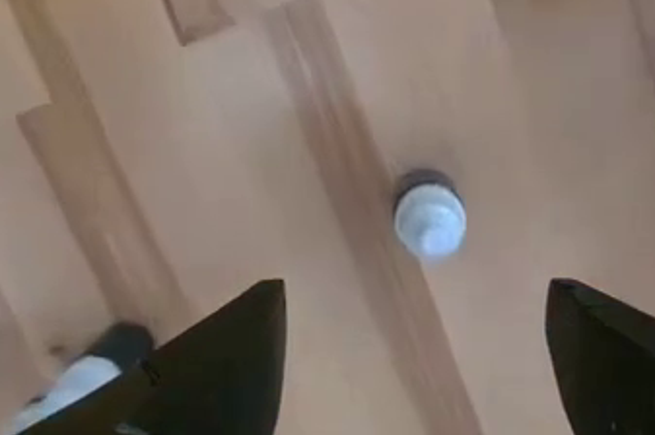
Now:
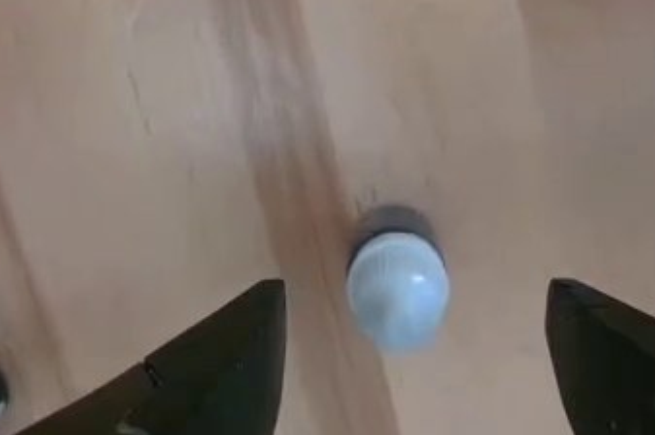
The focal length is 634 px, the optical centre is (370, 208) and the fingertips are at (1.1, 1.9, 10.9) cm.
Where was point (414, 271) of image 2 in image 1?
[440, 209]
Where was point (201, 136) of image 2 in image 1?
[274, 138]
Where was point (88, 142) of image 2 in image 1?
[193, 154]
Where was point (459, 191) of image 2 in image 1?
[467, 151]
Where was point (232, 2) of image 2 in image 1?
[283, 35]
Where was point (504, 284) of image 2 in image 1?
[510, 213]
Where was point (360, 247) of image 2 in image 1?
[399, 199]
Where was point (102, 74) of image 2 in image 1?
[197, 102]
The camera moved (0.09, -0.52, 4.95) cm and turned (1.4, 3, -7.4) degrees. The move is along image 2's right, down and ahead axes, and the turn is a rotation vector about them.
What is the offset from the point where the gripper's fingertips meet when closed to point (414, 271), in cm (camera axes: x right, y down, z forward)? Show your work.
Same point in image 1: (440, 209)
Lens distortion: small
Without the rotation = (440, 209) rotated by (-1.4, -3, 7.4) degrees = (405, 231)
Disparity in y = 231 - 271 = -40 px
Pixels from centre = 231 - 208 = 23 px
Depth = (focal length * move down - pixels from centre * move ahead) / disparity = (634 * (-0.52) - 23 * 4.95) / (-40) = (-329.68 - 113.85) / (-40) = -443.53 / (-40) = 11.1 cm
Right of the camera = (x - centre x) * depth / focal length = (414 - 370) * 11.1 / 634 = 0.8 cm
Down from the camera = (y - centre y) * depth / focal length = (271 - 208) * 11.1 / 634 = 1.1 cm
From the fingertips = (right, down, depth) - fingertips = (0.8, 1.1, 11.1) - (1.1, 1.9, 10.9) = (-0.3, -0.8, 0.2) cm
If I closed now, would that point be between the fingertips? yes
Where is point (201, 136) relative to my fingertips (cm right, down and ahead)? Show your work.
Same point in image 1: (274, 138)
Lens distortion: small
Without the rotation = (274, 138) rotated by (-1.4, -3, 7.4) degrees = (249, 139)
Disparity in x = 249 - 201 = 48 px
Pixels from centre = 249 - 370 = -121 px
Depth = (focal length * move right - pixels from centre * move ahead) / disparity = (634 * 0.09 - (-121) * 4.95) / 48 = (57.06 - (-598.95)) / 48 = 656.01 / 48 = 13.7 cm
Right of the camera = (x - centre x) * depth / focal length = (201 - 370) * 13.7 / 634 = -3.7 cm
Down from the camera = (y - centre y) * depth / focal length = (136 - 208) * 13.7 / 634 = -1.6 cm
From the fingertips = (right, down, depth) - fingertips = (-3.7, -1.6, 13.7) - (1.1, 1.9, 10.9) = (-4.8, -3.5, 2.8) cm
If I closed now, would that point be between the fingertips? no
